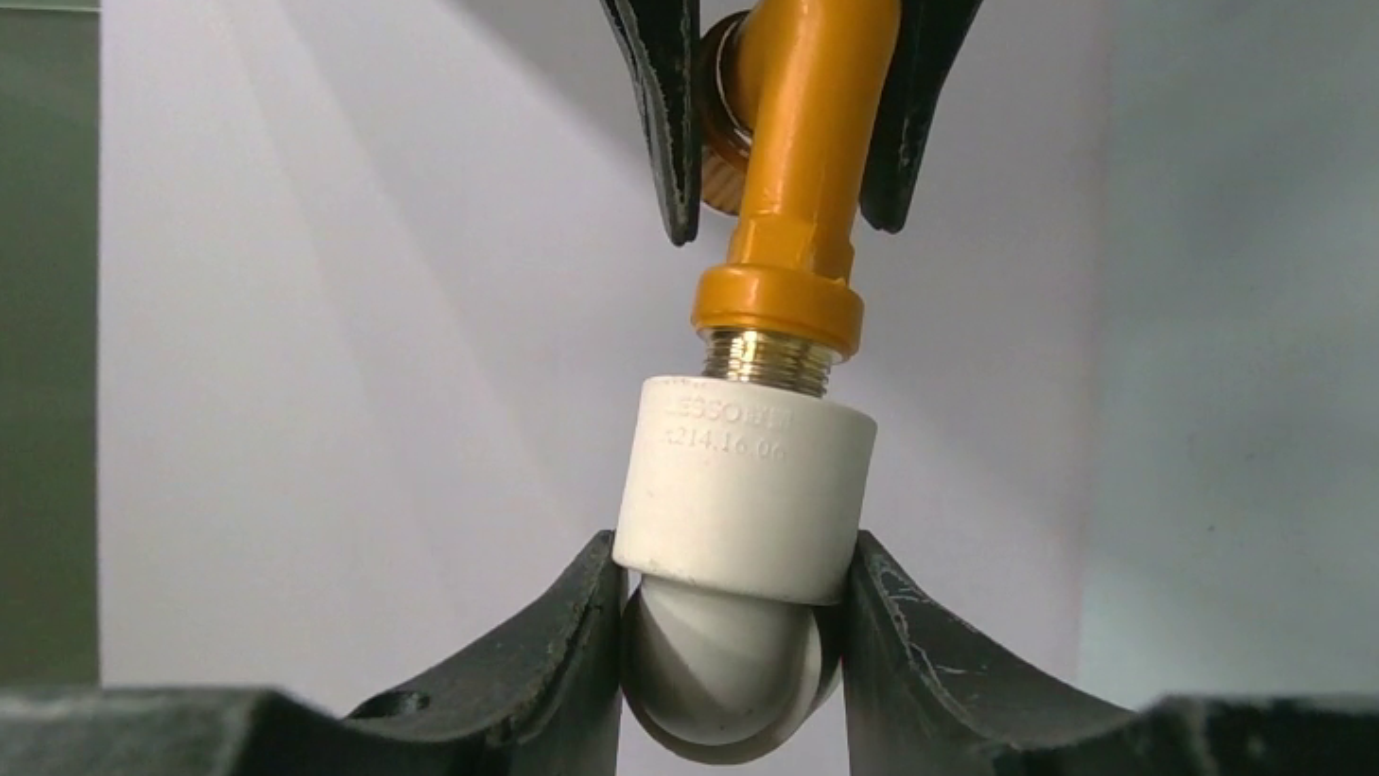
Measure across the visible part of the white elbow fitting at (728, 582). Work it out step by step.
Real size: about 5.8 cm
Edge pixels: (698, 762), (762, 387)
Size in the image = sqrt((762 - 698)^2 + (762 - 387)^2) = 380 px
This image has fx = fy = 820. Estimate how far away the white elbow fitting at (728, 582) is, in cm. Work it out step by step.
Distance from the camera = focal length * real size / size in the image = 820 * 5.8 / 380 = 12.5 cm
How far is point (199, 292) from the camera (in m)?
0.76
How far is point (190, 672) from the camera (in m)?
0.79
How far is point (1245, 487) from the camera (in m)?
0.51
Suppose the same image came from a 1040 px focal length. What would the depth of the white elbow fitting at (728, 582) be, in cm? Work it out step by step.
Distance from the camera = focal length * real size / size in the image = 1040 * 5.8 / 380 = 15.9 cm
